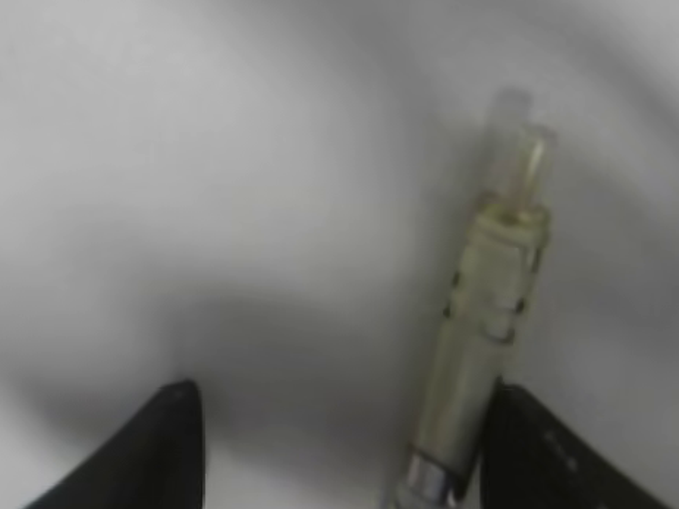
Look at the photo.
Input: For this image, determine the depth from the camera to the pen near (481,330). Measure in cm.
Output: 11.3
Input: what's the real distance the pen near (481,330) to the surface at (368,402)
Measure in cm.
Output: 2.5
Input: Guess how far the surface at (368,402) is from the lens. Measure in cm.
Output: 12.6
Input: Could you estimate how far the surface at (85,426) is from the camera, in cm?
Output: 12.6
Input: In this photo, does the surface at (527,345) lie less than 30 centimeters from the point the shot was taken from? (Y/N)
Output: Y
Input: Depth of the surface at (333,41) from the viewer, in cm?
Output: 10.1
